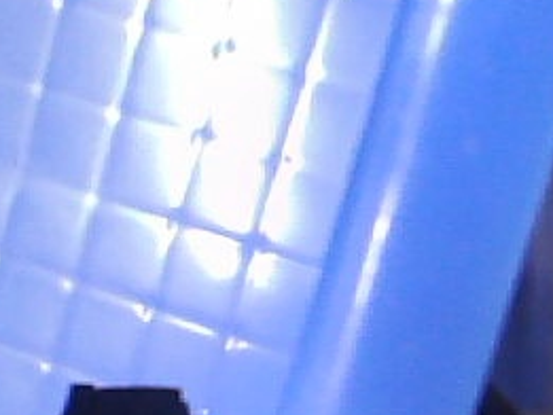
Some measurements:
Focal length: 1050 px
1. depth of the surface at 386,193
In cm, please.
8.2 centimetres
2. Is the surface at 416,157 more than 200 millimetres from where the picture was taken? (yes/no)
No
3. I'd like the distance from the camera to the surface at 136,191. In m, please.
0.260 metres
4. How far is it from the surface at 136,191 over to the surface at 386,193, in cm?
18.3 centimetres
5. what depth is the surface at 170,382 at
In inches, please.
10.3 inches
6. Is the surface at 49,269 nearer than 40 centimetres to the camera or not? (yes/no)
Yes
